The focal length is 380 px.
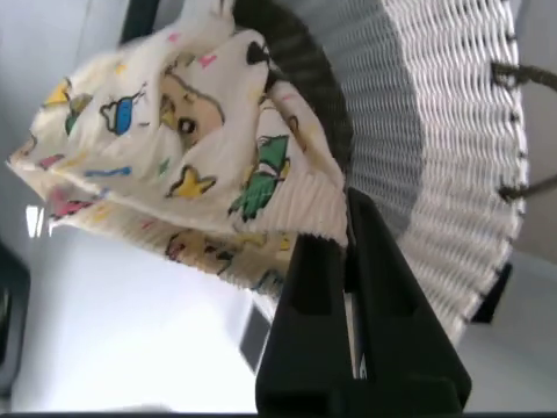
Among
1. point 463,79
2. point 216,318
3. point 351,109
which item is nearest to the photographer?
point 463,79

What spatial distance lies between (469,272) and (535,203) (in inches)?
24.90

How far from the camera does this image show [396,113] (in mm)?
503

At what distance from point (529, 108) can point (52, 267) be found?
1101 millimetres

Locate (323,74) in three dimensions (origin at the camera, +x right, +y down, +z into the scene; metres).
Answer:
(0.070, -0.207, 0.574)

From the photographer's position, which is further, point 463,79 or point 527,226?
point 527,226

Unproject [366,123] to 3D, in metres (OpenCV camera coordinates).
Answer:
(0.135, -0.131, 0.567)

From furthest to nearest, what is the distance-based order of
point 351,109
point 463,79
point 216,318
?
1. point 216,318
2. point 351,109
3. point 463,79

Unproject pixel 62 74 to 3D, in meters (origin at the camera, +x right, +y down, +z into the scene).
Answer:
(-0.316, -0.197, 0.571)

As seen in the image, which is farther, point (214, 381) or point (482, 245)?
point (214, 381)

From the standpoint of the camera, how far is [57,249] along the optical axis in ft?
2.04

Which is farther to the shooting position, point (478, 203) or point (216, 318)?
point (216, 318)

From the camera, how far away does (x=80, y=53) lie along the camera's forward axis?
57.2 cm

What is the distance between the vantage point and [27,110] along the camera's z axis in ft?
1.85

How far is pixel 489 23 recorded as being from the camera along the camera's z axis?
1.074ft

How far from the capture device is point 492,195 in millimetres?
413

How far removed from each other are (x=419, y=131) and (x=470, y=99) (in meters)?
0.10

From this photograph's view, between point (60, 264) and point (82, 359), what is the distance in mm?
200

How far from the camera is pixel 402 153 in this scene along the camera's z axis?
528 mm

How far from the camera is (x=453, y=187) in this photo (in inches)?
18.18

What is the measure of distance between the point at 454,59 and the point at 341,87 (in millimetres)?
209

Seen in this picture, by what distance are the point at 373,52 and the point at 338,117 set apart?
145 millimetres

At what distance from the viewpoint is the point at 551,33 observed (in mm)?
899
